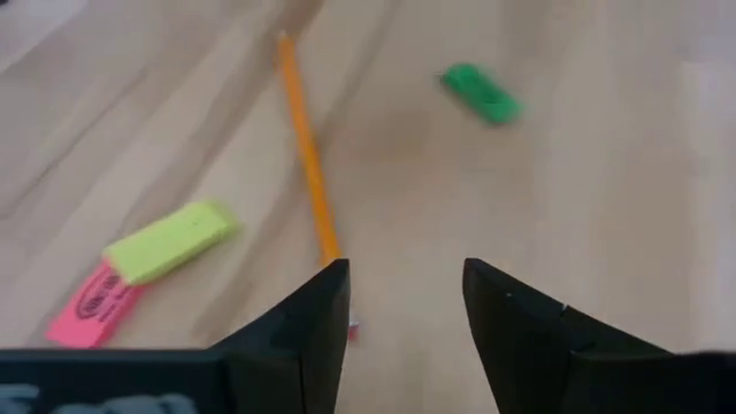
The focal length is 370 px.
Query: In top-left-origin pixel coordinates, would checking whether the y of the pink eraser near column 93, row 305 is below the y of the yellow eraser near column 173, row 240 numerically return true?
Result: no
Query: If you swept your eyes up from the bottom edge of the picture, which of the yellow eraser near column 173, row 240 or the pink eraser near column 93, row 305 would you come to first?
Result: the pink eraser
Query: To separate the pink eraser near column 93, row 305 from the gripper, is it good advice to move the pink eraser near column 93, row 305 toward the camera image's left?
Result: yes
